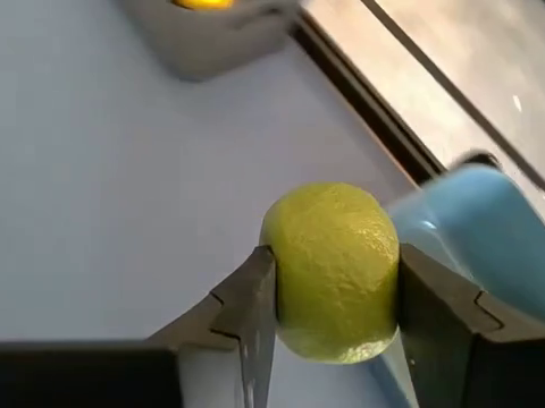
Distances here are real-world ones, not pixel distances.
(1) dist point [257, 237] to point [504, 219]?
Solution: 18.1 centimeters
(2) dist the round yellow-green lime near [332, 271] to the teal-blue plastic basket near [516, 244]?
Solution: 23.0 centimeters
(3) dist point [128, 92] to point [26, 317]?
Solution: 18.7 centimeters
